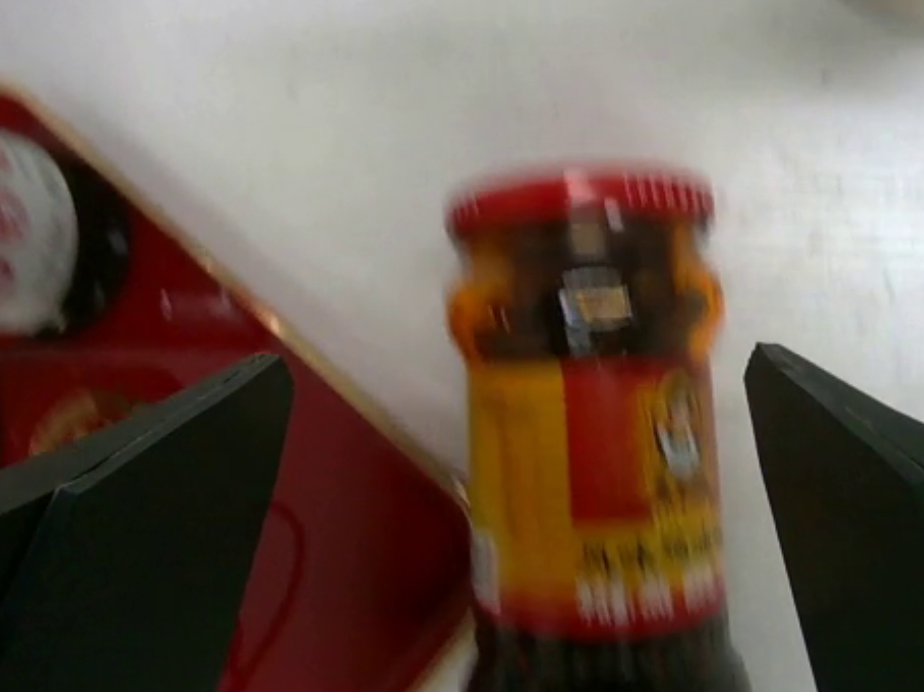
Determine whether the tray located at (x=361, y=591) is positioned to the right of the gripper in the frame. No.
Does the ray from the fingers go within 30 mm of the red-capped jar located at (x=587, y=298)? Yes.
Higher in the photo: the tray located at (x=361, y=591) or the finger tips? The finger tips.
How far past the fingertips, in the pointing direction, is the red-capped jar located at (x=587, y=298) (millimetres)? 21 mm.
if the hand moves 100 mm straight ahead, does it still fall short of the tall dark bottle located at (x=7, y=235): No.
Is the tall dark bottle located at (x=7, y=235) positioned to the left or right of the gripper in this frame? Left.
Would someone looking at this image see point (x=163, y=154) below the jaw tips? No.
